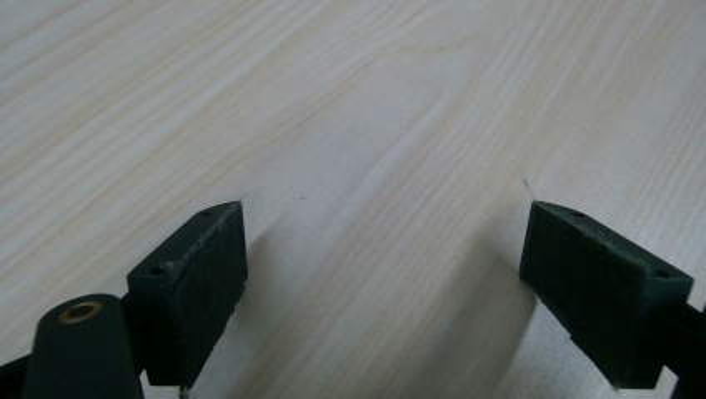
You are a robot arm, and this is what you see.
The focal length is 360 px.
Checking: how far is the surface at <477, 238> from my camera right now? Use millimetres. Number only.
107
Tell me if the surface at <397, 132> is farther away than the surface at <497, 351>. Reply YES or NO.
YES
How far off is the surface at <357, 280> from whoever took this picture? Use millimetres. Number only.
102
